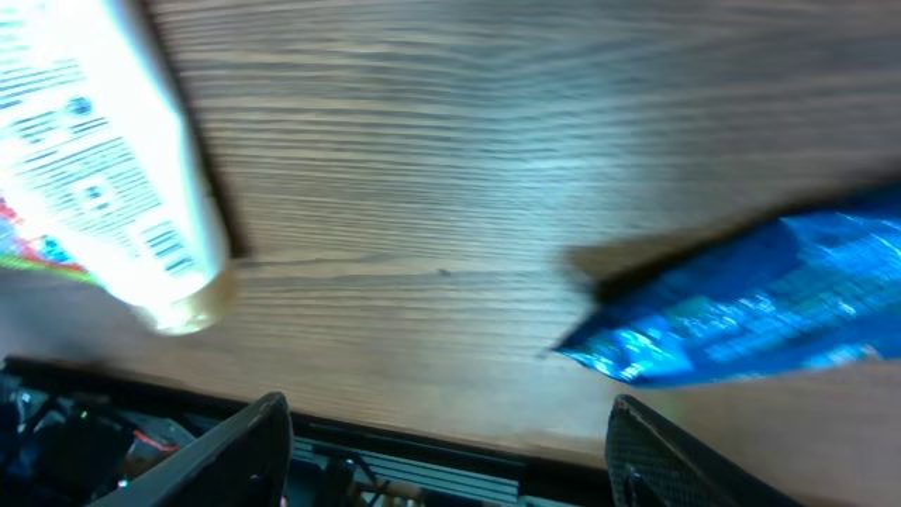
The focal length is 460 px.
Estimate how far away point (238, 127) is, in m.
0.175
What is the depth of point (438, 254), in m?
0.200
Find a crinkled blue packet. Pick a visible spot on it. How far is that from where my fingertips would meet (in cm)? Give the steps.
Where the fingertips would meet: pixel (445, 419), depth ~ 9.5 cm
Crinkled blue packet: pixel (780, 303), depth ~ 14.2 cm
Ahead = object depth - fingertip depth = 14.2 - 9.5 = 4.7 cm
Right of the fingertips ~ 10.5 cm
Down from the fingertips ~ -1.8 cm
Distance = sqrt(ahead**2 + right**2 + down**2) = sqrt(4.7**2 + 10.5**2 + (-1.8)**2) = 11.6 cm
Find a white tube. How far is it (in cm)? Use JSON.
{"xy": [102, 178], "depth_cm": 15.6}
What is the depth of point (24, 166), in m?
0.141
